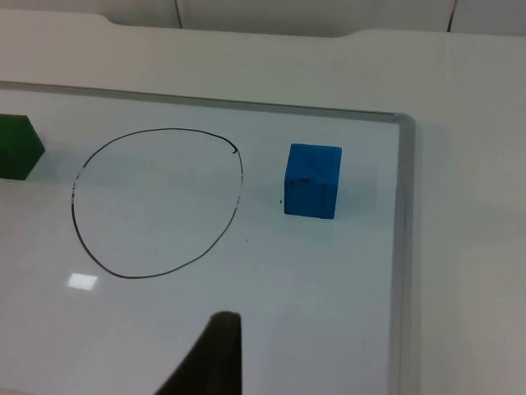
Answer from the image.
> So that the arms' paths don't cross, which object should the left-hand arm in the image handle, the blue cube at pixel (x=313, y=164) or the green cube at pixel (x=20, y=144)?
The green cube
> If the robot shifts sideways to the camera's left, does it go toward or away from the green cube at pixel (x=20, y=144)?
Toward
